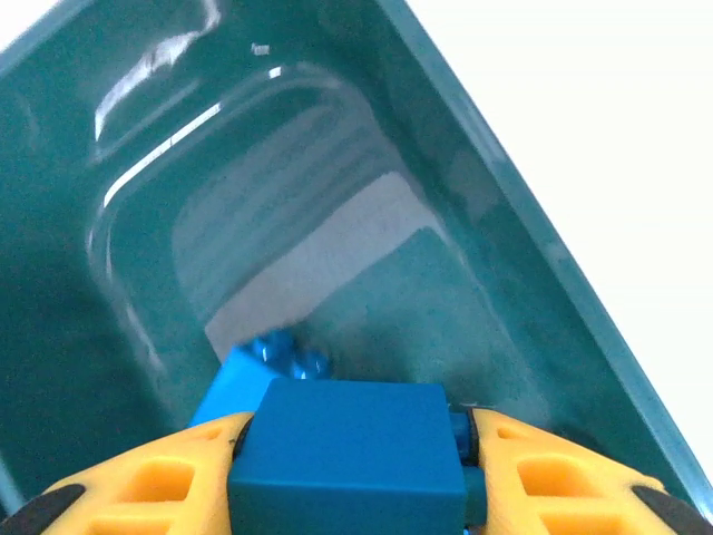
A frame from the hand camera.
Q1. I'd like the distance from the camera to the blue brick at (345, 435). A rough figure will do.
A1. Approximately 7 cm.

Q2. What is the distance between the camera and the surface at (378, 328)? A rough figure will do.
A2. Approximately 17 cm.

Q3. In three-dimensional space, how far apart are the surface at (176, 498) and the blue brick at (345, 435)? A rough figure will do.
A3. Approximately 3 cm.

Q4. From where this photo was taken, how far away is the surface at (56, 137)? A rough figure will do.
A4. Approximately 14 cm.

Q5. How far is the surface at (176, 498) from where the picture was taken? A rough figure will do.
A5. Approximately 7 cm.

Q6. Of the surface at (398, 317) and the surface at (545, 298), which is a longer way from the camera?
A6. The surface at (398, 317).

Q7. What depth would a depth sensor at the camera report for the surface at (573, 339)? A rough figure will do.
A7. Approximately 11 cm.

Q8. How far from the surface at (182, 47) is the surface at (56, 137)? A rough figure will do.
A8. Approximately 5 cm.

